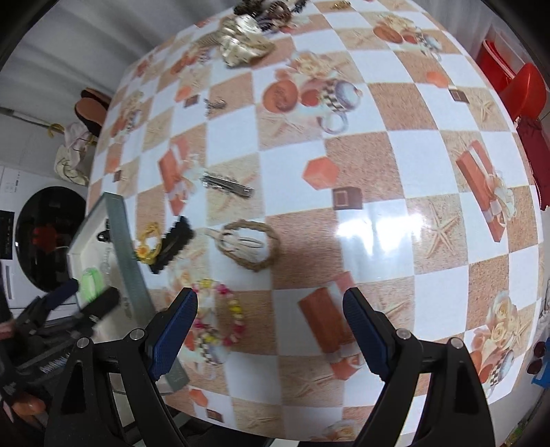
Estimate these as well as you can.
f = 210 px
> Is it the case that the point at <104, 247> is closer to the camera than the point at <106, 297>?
No
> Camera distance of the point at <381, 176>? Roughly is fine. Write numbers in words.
One hundred sixty-one millimetres
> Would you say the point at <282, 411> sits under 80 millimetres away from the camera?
No
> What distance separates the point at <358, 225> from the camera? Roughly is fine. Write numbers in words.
One hundred sixty-six millimetres
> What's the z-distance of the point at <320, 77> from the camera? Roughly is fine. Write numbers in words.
One hundred eighty-four millimetres
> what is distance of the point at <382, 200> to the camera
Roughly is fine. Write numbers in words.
One hundred sixty millimetres
